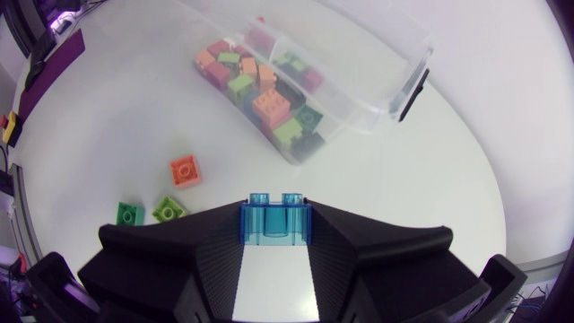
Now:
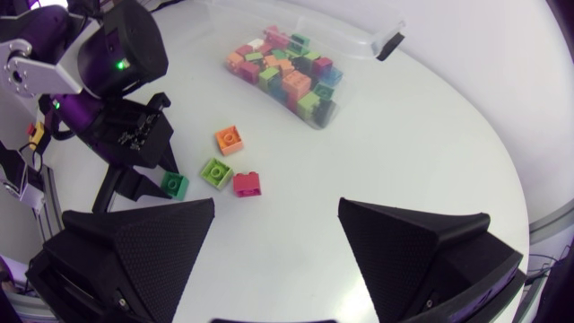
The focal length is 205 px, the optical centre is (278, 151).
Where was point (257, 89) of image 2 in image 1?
[226, 98]
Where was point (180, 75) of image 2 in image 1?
[144, 72]
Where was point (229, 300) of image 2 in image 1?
out of view
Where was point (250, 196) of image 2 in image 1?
hidden
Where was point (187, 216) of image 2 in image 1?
on the gripper
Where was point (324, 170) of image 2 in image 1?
hidden
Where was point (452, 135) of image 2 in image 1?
[449, 174]
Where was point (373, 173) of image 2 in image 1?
hidden
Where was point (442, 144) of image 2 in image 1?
[436, 185]
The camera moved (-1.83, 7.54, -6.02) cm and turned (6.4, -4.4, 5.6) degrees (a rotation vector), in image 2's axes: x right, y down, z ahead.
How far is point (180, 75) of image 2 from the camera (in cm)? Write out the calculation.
In image 1: (144, 72)
Lens distortion: too large to triangulate
Depth by eye ≈ 38.0 cm
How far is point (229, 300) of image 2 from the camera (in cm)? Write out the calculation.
In image 1: out of view, so can't triangulate
Depth by eye ≈ 19.8 cm
